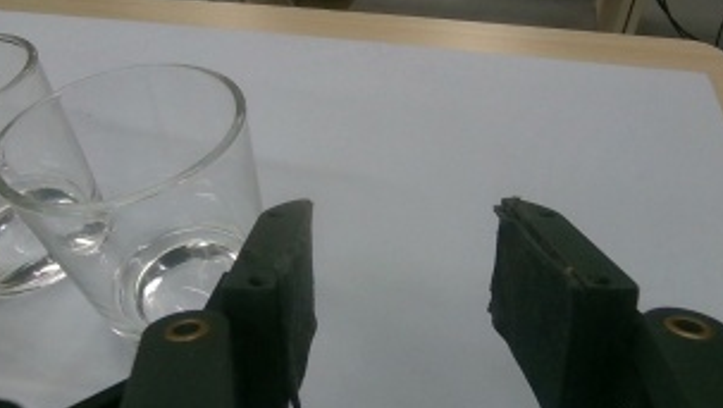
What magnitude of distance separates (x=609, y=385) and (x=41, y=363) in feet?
0.65

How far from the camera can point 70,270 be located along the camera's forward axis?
0.15 meters

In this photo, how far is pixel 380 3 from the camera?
2051 millimetres

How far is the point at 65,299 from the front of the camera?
213 mm

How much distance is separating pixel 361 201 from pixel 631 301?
0.599ft

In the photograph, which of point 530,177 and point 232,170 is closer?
point 232,170

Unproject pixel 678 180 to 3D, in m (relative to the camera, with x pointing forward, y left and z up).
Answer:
(0.251, -0.154, 0.012)

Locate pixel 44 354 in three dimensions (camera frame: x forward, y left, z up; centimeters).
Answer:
(19.4, 12.0, -5.7)

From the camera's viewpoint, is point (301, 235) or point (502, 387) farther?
point (502, 387)

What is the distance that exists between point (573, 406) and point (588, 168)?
207 millimetres

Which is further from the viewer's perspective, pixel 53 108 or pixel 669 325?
pixel 53 108

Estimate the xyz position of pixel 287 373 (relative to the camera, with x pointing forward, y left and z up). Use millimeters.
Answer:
(77, 11, -25)

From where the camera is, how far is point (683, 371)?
2.33 inches

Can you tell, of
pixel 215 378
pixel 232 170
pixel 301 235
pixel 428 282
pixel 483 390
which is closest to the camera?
pixel 215 378

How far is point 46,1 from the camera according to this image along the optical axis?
0.52 metres

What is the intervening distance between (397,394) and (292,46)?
0.27 metres

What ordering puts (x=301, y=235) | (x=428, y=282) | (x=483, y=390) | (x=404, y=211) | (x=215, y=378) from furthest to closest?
(x=404, y=211), (x=428, y=282), (x=483, y=390), (x=301, y=235), (x=215, y=378)

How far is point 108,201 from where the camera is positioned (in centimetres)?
13.0

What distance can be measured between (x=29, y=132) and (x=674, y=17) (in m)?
2.15

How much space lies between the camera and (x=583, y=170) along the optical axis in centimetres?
25.8

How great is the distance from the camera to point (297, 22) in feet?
1.46

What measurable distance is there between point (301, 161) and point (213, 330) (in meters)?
0.21

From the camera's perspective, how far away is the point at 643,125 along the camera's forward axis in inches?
11.18
